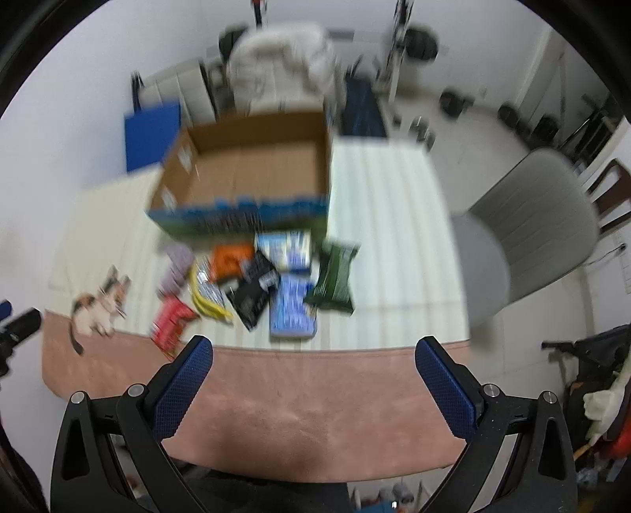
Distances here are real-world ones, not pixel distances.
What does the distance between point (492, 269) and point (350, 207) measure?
0.602 metres

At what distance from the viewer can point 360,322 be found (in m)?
0.377

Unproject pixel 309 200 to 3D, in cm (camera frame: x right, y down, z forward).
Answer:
(-0.6, -9.8, 34.3)

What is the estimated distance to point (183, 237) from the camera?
0.444m

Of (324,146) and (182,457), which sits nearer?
(182,457)

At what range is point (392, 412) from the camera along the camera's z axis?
0.325m

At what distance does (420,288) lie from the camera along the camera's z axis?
393 millimetres

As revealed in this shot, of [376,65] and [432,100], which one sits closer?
[376,65]

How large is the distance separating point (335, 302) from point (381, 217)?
7.45 inches

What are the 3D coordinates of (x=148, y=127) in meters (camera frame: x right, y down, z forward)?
(-0.725, -0.617, 0.753)

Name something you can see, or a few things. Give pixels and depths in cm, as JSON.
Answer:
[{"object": "green packet", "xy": [333, 278], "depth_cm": 36.7}, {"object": "light blue packet", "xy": [294, 311], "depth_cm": 35.8}]

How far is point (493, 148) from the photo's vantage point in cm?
145.5

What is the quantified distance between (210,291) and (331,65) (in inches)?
47.40

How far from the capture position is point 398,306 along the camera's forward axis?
0.384m

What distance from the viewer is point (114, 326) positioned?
389 mm

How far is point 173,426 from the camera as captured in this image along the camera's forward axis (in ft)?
0.231

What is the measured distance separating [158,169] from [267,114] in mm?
355

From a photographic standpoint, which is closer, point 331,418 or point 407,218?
point 331,418
